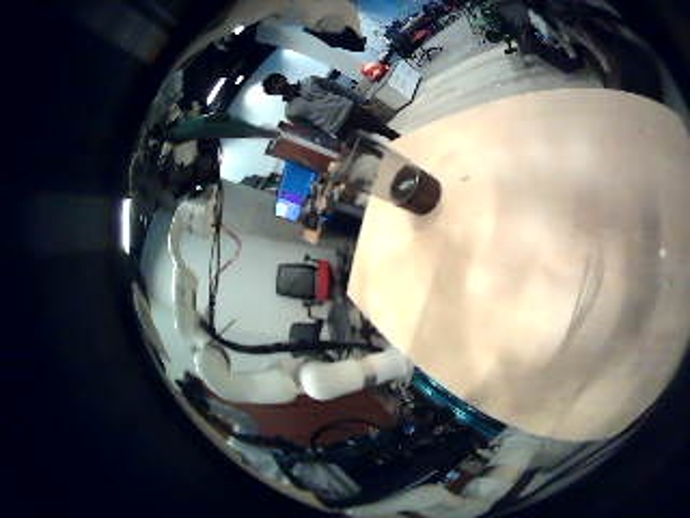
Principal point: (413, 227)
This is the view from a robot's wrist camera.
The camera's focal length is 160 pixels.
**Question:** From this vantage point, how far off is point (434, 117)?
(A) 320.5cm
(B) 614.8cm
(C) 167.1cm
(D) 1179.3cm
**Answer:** (C)

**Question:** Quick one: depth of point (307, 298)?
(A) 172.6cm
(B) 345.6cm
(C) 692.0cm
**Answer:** (A)

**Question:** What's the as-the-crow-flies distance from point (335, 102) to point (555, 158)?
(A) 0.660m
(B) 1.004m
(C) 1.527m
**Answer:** (C)

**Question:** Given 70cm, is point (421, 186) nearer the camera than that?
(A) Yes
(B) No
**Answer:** (A)

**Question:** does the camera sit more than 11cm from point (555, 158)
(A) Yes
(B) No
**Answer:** (A)

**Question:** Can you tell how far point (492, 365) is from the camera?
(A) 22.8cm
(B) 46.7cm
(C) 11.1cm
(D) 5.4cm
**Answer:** (A)

